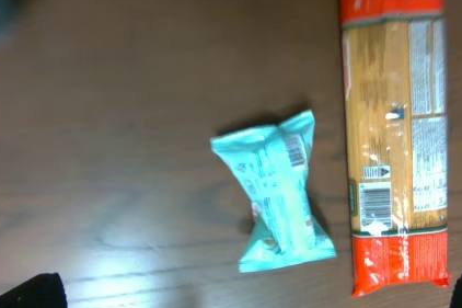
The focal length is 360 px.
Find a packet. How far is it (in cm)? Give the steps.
Position in the image: (265, 152)
Edges: (261, 127), (288, 265)
Size in the image = sqrt((288 - 261)^2 + (265 - 127)^2) = 141 px
Physical size ≈ 11.7 cm
Depth = focal length * physical size / size in the image = 360 * 11.7 / 141 = 29.9 cm
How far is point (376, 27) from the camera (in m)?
0.285
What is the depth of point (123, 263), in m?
0.309
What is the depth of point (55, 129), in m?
0.286
